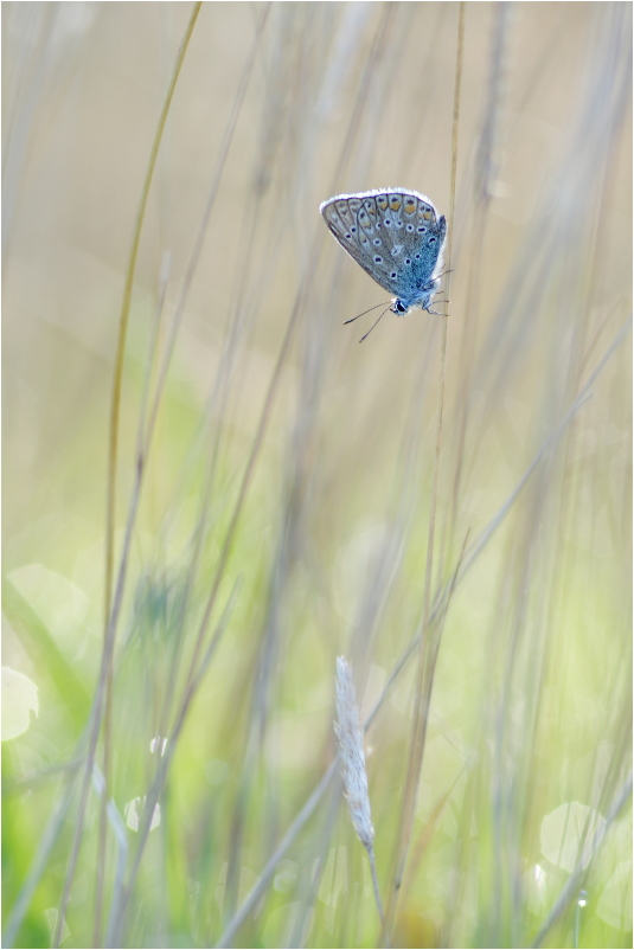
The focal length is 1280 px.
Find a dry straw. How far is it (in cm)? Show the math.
Pixel: (353, 763)
Endpoints: (339, 656), (382, 919)
Size in the image = sqrt((382 - 339)^2 + (919 - 656)^2) = 266 px
True size ≈ 2.8 cm
Distance = focal length * true size / size in the image = 1280 * 2.8 / 266 = 13.5 cm
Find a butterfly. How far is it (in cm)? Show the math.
Pixel: (391, 242)
Endpoints: (351, 194), (437, 312)
Size in the image = sqrt((437 - 351)^2 + (312 - 194)^2) = 146 px
True size ≈ 2.0 cm
Distance = focal length * true size / size in the image = 1280 * 2.0 / 146 = 17.5 cm
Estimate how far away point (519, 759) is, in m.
0.211
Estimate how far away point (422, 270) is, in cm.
18.0
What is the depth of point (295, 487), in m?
0.213
